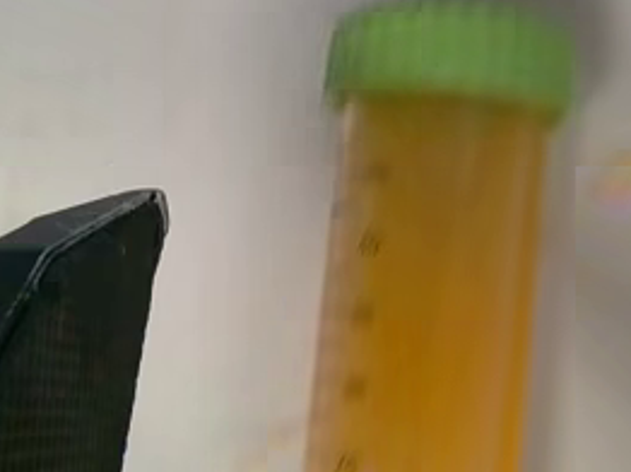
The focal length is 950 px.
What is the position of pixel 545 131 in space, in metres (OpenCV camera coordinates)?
(0.032, -0.014, 0.129)

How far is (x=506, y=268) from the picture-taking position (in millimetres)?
129

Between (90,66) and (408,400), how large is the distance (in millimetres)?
83

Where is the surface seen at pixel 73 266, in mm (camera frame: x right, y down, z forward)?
(-19, 2, 79)

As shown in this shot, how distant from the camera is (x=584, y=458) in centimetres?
13.8

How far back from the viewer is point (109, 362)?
3.45 inches

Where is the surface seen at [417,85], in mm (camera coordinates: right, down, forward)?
(14, -20, 125)

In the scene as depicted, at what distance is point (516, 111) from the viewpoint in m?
0.126

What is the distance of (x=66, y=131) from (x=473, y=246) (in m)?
0.079

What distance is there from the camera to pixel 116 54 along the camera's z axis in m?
0.168

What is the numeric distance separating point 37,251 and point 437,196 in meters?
0.064

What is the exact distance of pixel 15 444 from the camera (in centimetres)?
7.0

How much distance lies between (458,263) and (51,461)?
0.067 metres

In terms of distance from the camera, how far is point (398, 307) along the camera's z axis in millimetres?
130

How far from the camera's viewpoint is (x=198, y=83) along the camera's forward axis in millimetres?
163

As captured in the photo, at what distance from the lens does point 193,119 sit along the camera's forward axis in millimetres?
162

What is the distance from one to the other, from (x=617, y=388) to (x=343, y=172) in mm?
50

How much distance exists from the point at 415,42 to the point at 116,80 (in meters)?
0.064
